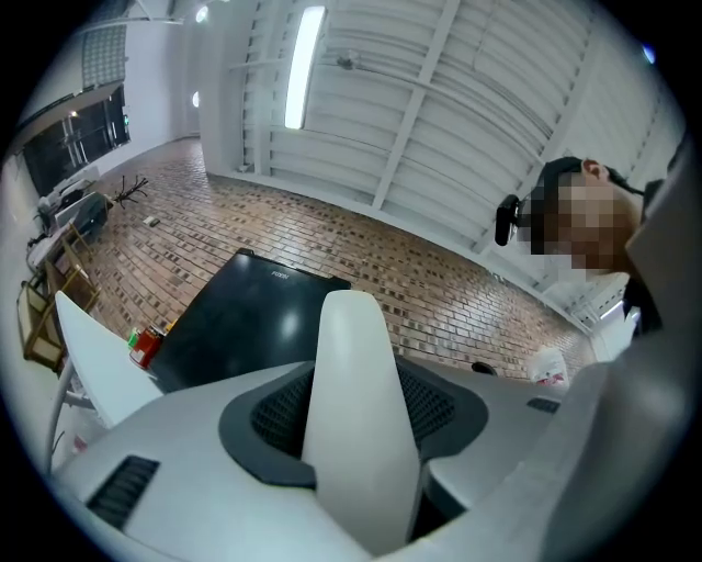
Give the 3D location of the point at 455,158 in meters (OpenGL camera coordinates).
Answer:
(0.987, 1.163, -1.240)

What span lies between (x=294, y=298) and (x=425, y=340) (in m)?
0.780

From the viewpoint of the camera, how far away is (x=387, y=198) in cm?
170.8

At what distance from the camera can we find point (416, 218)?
1811mm

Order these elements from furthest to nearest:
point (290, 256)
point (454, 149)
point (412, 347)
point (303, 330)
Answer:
point (454, 149)
point (290, 256)
point (412, 347)
point (303, 330)

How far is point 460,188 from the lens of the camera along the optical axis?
1437mm

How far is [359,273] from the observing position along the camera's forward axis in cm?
103.6

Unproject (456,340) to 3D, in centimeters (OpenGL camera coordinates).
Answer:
(65.2, -39.2, -91.1)

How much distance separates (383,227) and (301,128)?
1.304 m

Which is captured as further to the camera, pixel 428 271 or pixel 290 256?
pixel 428 271

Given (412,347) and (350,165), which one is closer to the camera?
(412,347)

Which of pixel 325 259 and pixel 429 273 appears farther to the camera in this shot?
pixel 429 273

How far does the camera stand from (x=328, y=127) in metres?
1.241

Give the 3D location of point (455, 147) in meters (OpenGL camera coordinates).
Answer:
(0.962, 1.236, -1.166)

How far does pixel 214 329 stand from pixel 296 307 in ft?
0.664

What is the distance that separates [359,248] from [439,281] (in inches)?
26.39

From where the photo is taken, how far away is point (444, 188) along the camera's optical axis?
148.8cm

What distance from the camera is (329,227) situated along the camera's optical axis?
1.224 metres

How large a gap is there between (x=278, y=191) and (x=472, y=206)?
80.69 inches

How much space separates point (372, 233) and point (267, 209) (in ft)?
2.922

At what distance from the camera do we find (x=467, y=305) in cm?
113.0

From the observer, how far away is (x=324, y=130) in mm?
1260

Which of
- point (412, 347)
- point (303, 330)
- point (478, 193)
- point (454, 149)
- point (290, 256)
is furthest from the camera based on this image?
point (478, 193)
